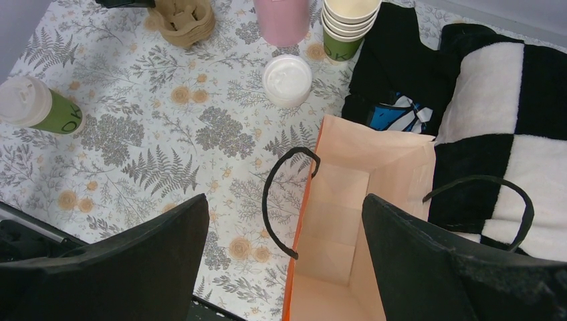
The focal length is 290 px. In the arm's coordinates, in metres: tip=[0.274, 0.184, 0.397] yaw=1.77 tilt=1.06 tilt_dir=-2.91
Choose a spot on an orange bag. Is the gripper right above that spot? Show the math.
Orange bag: pixel (323, 279)
Going straight down, the gripper lands at: (300, 211)
Error right in the picture ~ 0.039 m
Error up in the picture ~ -0.119 m
Picture right, in the arm's axes = (cos(yaw), sin(yaw)) = (cos(1.77), sin(1.77)) = (-0.198, 0.980)
Picture up, in the arm's axes = (-sin(yaw), cos(yaw)) = (-0.980, -0.198)
Move = error right * picture right + error up * picture up = 0.039 * (-0.198, 0.980) + (-0.119) * (-0.980, -0.198) = (0.109, 0.062) m
Goal = tip + move = (0.274, 0.184) + (0.109, 0.062) = (0.383, 0.246) m
Length of the move = sqrt(0.109**2 + 0.062**2) = 0.125 m
Lined up (within 0.02 m)? 0.125 >= 0.02, so no
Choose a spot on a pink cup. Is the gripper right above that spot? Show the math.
Pink cup: pixel (282, 15)
Going straight down, the gripper lands at: (300, 211)
Error right in the picture ~ -0.024 m
Error up in the picture ~ 0.335 m
Picture right, in the arm's axes = (cos(yaw), sin(yaw)) = (cos(1.77), sin(1.77)) = (-0.198, 0.980)
Picture up, in the arm's axes = (-sin(yaw), cos(yaw)) = (-0.980, -0.198)
Move = error right * picture right + error up * picture up = -0.024 * (-0.198, 0.980) + 0.335 * (-0.980, -0.198) = (-0.324, -0.090) m
Goal = tip + move = (0.274, 0.184) + (-0.324, -0.090) = (-0.050, 0.094) m
Length of the move = sqrt((-0.324)**2 + (-0.090)**2) = 0.336 m
Lined up (within 0.02 m)? 0.336 >= 0.02, so no
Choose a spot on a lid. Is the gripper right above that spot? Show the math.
Lid: pixel (288, 77)
Going straight down, the gripper lands at: (300, 211)
Error right in the picture ~ -0.018 m
Error up in the picture ~ 0.248 m
Picture right, in the arm's axes = (cos(yaw), sin(yaw)) = (cos(1.77), sin(1.77)) = (-0.198, 0.980)
Picture up, in the arm's axes = (-sin(yaw), cos(yaw)) = (-0.980, -0.198)
Move = error right * picture right + error up * picture up = -0.018 * (-0.198, 0.980) + 0.248 * (-0.980, -0.198) = (-0.239, -0.067) m
Goal = tip + move = (0.274, 0.184) + (-0.239, -0.067) = (0.035, 0.117) m
Length of the move = sqrt((-0.239)**2 + (-0.067)**2) = 0.248 m
Lined up (within 0.02 m)? 0.248 >= 0.02, so no
